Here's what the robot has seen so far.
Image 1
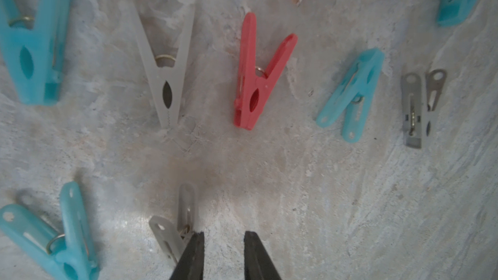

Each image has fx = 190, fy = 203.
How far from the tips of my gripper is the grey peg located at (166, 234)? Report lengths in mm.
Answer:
about 39 millimetres
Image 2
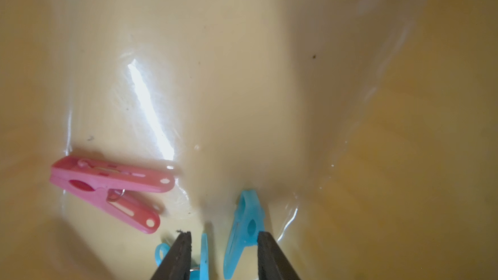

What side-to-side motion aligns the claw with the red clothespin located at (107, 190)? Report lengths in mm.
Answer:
59 millimetres to the left
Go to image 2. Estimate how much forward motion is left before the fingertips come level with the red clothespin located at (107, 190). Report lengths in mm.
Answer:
about 10 millimetres
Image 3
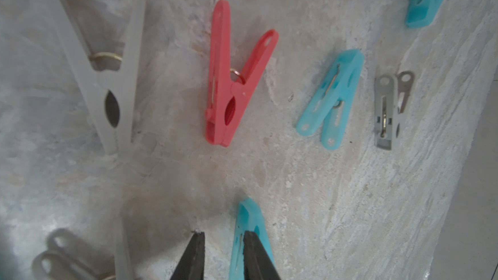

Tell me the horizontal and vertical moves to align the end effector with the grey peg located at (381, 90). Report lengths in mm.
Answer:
115 millimetres to the right, 51 millimetres up
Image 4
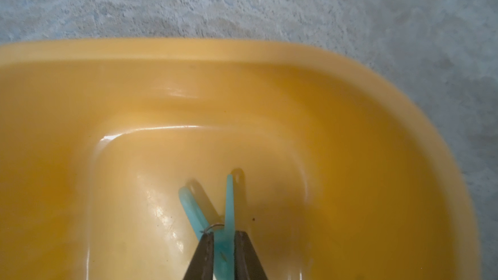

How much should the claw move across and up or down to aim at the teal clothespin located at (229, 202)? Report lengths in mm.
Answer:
2 millimetres to the right, 7 millimetres up
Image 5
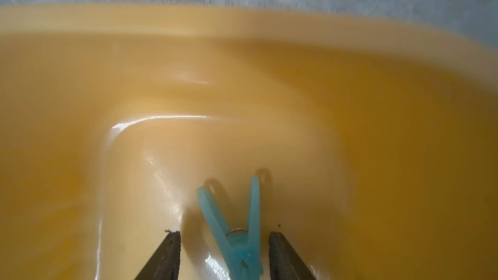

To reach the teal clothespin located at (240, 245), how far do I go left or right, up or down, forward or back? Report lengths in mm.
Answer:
7 millimetres to the right, 2 millimetres down, 1 millimetre back
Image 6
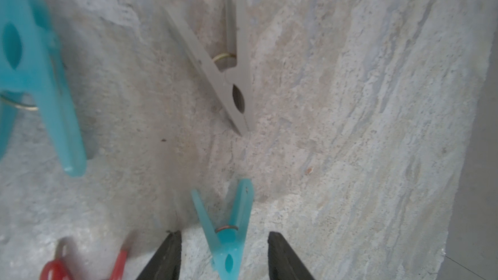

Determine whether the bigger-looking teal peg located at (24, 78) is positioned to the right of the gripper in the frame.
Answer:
no
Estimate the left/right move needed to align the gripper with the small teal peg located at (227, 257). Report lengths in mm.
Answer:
1 millimetre to the right
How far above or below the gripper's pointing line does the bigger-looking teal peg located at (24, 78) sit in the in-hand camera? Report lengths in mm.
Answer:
76 millimetres up
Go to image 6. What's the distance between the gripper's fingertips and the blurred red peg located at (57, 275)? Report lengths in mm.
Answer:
about 74 millimetres
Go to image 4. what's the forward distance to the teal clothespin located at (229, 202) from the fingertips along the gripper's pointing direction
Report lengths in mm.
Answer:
about 17 millimetres
